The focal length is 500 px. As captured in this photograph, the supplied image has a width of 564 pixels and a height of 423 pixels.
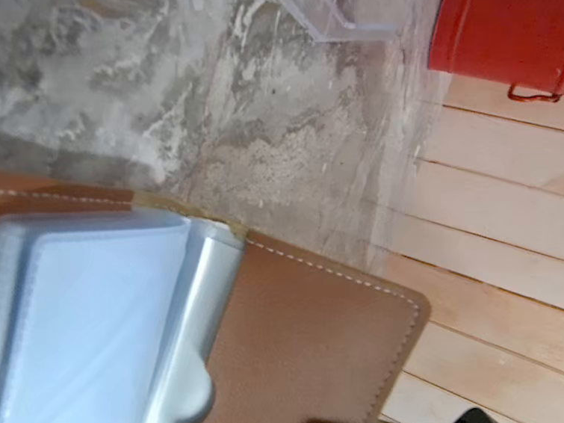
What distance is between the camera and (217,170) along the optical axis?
17.0 cm

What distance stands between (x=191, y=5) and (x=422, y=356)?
25.65 inches

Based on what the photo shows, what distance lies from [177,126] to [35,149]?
0.051m

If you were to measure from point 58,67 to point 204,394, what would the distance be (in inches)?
3.84

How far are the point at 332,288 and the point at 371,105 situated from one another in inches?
8.20

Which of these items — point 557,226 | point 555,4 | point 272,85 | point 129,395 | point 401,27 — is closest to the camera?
point 129,395

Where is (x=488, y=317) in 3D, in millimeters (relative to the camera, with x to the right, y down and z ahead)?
(252, 129, 685)

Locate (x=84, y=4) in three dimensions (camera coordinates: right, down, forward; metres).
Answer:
(-0.040, -0.039, 0.098)

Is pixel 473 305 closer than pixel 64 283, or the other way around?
pixel 64 283

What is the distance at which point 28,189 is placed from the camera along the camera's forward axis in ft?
0.278

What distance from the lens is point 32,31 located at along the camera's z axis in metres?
0.089

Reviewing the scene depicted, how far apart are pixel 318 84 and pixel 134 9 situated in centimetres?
13.3

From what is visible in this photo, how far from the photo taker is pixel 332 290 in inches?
5.84

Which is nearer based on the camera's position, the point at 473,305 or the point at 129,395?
the point at 129,395

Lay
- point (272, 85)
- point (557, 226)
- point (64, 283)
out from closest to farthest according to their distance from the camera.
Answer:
point (64, 283) → point (272, 85) → point (557, 226)

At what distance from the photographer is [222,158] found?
0.565ft

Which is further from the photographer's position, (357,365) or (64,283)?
(357,365)

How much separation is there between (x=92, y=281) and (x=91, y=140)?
0.103ft

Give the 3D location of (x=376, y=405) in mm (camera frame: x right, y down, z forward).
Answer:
(28, 58, 162)

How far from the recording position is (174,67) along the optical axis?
13.2 centimetres

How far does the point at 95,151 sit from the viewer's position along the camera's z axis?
4.41 inches

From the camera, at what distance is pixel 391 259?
71.6cm

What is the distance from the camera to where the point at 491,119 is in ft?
2.271
